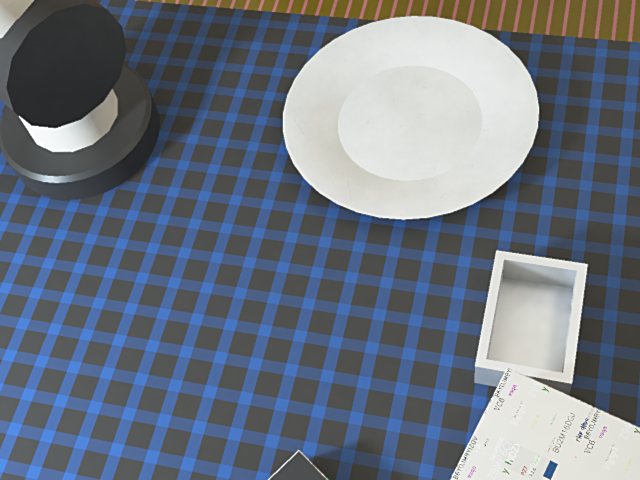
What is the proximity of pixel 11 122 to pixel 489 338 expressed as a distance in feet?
1.533

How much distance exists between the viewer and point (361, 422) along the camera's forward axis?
69.9 centimetres

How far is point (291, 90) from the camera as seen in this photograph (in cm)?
84.6

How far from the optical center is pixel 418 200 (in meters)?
0.776

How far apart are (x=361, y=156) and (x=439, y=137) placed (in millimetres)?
70

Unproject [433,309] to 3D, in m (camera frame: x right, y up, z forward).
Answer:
(0.089, -0.054, 0.738)

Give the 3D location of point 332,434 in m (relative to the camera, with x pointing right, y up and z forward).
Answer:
(0.009, -0.144, 0.697)

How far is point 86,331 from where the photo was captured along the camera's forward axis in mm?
768

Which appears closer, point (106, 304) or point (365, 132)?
point (106, 304)

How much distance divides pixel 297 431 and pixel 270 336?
0.269ft

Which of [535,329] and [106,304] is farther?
[106,304]

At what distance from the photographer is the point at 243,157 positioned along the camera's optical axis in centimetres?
83.8

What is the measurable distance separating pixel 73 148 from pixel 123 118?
5.1 centimetres

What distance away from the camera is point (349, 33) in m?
0.872

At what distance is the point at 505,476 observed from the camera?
601mm

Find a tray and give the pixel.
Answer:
[531,320]

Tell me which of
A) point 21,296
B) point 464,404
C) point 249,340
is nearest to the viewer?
point 464,404

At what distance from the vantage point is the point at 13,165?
0.825m
